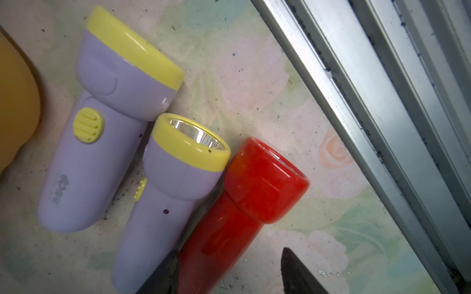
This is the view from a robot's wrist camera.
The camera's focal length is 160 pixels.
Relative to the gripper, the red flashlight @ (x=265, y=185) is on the right.
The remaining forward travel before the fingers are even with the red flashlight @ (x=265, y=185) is 0.008 meters.
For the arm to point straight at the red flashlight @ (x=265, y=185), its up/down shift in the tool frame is 0.037 meters up.
